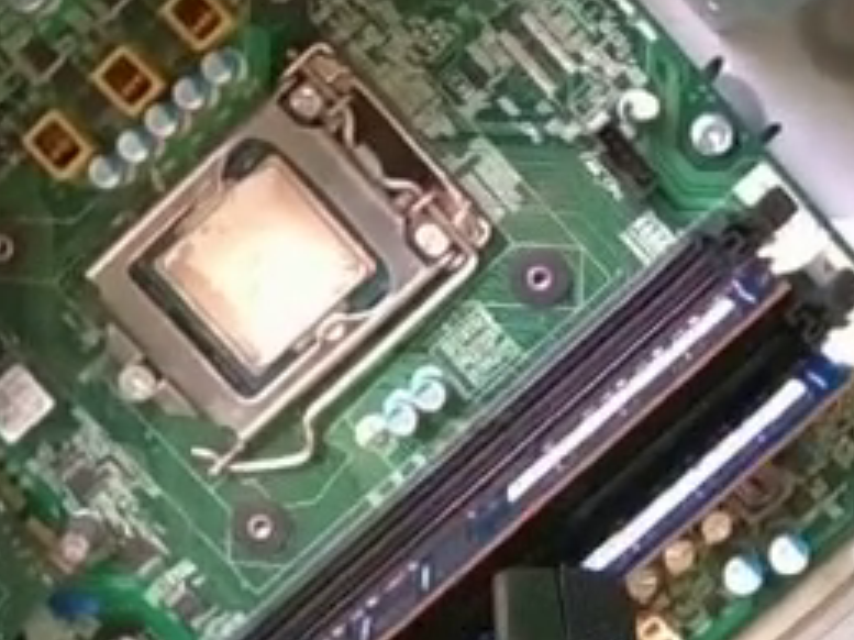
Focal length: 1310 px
A grasp on the CPU socket requires a jaw opening of about 6.6 centimeters.
The CPU socket appears at a camera distance of 25.1 centimeters.
The motherboard at column 166, row 156 and the CPU socket at column 318, row 232 are 3.3 centimeters apart.
